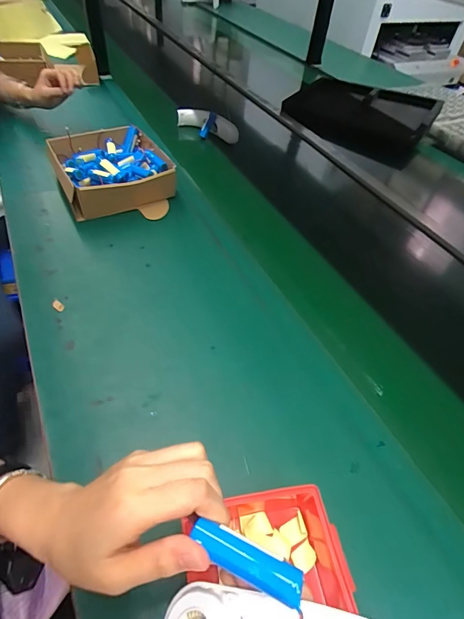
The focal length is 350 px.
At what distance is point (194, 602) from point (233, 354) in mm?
318

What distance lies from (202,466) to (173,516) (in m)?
0.03

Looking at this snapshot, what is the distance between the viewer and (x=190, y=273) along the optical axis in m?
0.62

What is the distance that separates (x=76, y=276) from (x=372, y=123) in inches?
49.14

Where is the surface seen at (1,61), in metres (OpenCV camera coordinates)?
(-0.816, -0.879, 1.248)

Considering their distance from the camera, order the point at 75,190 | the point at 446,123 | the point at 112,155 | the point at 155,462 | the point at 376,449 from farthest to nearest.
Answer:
the point at 446,123 → the point at 112,155 → the point at 75,190 → the point at 376,449 → the point at 155,462

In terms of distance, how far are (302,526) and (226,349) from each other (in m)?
0.24

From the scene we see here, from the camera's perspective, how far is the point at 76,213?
0.71m

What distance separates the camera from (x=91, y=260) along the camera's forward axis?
651mm

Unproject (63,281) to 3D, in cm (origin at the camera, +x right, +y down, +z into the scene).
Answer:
(-28.1, -4.6, 58.9)

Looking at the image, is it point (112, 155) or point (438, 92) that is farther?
point (438, 92)

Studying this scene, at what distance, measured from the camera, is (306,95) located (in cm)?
137.0

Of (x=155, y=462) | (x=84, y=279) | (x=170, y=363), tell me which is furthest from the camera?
(x=84, y=279)

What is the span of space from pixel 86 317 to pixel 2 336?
0.34m

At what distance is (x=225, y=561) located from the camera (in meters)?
0.20

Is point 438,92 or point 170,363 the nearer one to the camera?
point 170,363

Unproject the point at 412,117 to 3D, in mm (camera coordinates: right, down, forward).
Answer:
(698, -742, 1364)

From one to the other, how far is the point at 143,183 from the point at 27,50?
3.819ft

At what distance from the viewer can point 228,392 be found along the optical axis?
0.47 m

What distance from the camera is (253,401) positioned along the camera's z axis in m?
0.47

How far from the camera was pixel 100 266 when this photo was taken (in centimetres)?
63.8

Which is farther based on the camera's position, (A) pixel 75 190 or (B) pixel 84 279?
(A) pixel 75 190

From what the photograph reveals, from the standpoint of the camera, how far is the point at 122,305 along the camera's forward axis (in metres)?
0.57
